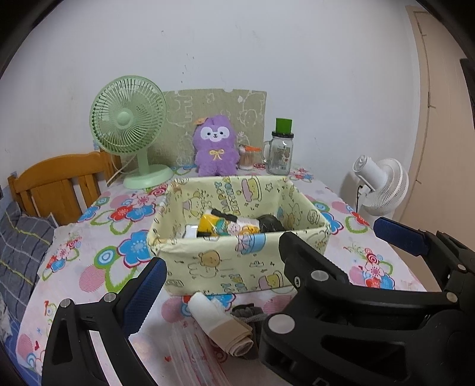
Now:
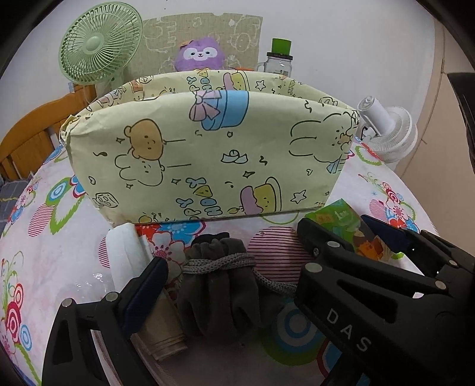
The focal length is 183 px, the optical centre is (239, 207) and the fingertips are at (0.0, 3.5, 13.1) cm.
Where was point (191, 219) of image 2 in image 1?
[227, 293]
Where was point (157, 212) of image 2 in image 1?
[207, 290]
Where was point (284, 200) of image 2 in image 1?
[285, 281]
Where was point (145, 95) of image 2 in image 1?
[182, 194]
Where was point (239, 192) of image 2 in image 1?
[258, 279]
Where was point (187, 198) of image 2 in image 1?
[227, 283]
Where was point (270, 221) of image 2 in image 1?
[276, 292]
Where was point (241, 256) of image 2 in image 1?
[261, 315]
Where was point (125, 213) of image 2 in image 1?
[185, 290]
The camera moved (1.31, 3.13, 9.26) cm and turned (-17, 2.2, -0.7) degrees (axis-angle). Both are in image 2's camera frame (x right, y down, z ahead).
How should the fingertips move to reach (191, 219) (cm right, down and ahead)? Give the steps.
Match in image 1: (227, 293)
Lens distortion: small
Without the rotation = (227, 293) rotated by (17, -2.2, 0.7) degrees = (221, 233)
Shift in x = 221 − 191 = 30 px
Pixels from centre = 221 − 239 = -18 px
Depth = (focal length × move right − pixels from centre × move ahead) ÷ shift = (183 × 1.31 − (-18) × 9.26) ÷ 30 = (239.73 − (-166.68)) ÷ 30 = 406.41 ÷ 30 = 13.5 cm
Right of the camera = (x − centre x) × depth ÷ focal length = (191 − 239) × 13.5 ÷ 183 = -3.5 cm
Down from the camera = (y − centre y) × depth ÷ focal length = (219 − 207) × 13.5 ÷ 183 = 0.9 cm
From the fingertips = (right, down, depth) − fingertips = (-3.5, 0.9, 13.5) − (0.0, 3.5, 13.1) = (-3.5, -2.6, 0.4) cm
Between the fingers? no
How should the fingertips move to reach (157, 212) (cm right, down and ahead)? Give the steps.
Match in image 1: (207, 290)
Lens distortion: small
Without the rotation = (207, 290) rotated by (17, -2.2, 0.7) degrees = (202, 231)
Shift in x = 202 − 157 = 45 px
Pixels from centre = 202 − 239 = -37 px
Depth = (focal length × move right − pixels from centre × move ahead) ÷ shift = (183 × 1.31 − (-37) × 9.26) ÷ 45 = (239.73 − (-342.62)) ÷ 45 = 582.35 ÷ 45 = 12.9 cm
Right of the camera ≈ -6.2 cm
Down from the camera ≈ 0.3 cm
From the fingertips = (right, down, depth) − fingertips = (-6.2, 0.3, 12.9) − (0.0, 3.5, 13.1) = (-6.2, -3.2, -0.2) cm
Between the fingers? no
